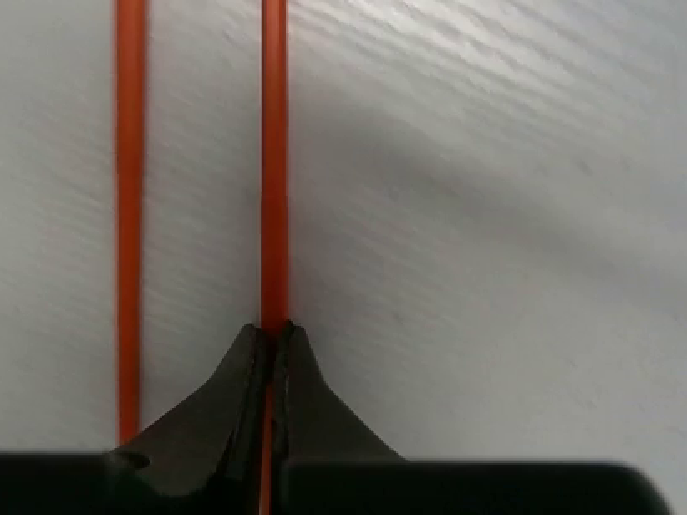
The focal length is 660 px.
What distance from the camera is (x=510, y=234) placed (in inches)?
5.74

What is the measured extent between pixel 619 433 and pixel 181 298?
0.108 m

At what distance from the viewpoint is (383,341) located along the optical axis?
0.496 feet

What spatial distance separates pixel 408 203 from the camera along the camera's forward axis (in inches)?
5.65

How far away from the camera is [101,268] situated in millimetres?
145

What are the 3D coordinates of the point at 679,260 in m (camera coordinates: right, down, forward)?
(0.074, 0.001, 0.148)

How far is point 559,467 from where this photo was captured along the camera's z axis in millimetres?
34

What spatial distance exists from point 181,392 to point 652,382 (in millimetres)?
110

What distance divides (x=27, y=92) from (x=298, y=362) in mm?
82

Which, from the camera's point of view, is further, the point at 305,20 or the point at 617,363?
the point at 617,363

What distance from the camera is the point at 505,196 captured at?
0.144 meters

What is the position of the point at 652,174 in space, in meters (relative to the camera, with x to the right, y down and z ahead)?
(0.066, -0.018, 0.143)

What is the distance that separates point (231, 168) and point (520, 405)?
0.087m

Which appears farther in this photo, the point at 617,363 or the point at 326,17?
the point at 617,363

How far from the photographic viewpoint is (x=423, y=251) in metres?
0.146

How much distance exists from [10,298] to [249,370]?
0.231 ft

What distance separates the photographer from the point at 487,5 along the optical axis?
0.134 metres

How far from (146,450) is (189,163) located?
7.7 centimetres

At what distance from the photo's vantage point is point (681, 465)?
16.1 cm

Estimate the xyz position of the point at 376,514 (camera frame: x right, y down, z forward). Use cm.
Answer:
(0.2, 1.3, 3.2)
